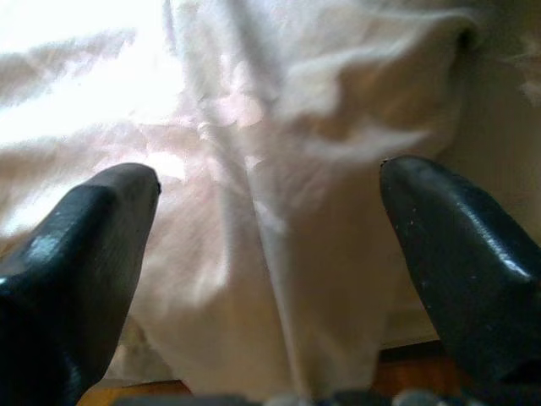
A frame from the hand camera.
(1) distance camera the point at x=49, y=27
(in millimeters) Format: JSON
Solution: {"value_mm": 196}
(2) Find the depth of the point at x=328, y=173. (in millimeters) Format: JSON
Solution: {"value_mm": 143}
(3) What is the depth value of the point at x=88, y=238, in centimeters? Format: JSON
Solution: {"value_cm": 6.2}
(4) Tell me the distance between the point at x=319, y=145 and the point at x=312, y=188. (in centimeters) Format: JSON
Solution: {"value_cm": 1.9}
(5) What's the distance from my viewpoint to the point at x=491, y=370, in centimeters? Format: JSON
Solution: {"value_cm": 6.2}
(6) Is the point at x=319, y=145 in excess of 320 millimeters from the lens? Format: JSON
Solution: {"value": false}
